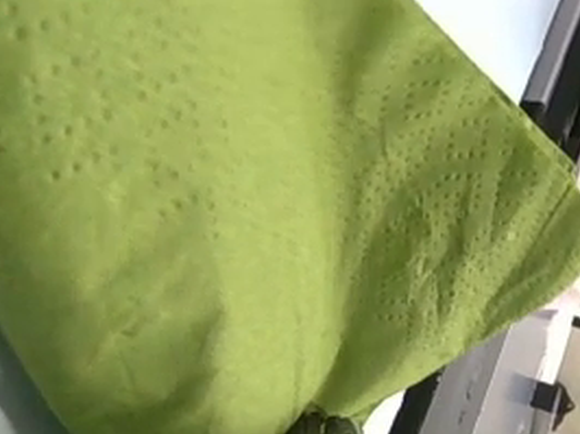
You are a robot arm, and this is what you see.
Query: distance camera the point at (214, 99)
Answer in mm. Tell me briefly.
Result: I'd estimate 89 mm.
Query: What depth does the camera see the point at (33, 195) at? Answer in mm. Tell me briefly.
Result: It's 75 mm away.
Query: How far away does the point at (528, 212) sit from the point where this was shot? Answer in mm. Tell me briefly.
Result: About 132 mm from the camera.
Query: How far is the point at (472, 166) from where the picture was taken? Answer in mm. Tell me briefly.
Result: Looks like 129 mm.
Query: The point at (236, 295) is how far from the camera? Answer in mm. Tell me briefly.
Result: It's roughly 101 mm from the lens.
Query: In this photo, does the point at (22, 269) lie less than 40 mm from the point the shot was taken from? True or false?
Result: False.
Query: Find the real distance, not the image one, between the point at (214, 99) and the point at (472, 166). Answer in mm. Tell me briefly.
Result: roughly 53 mm
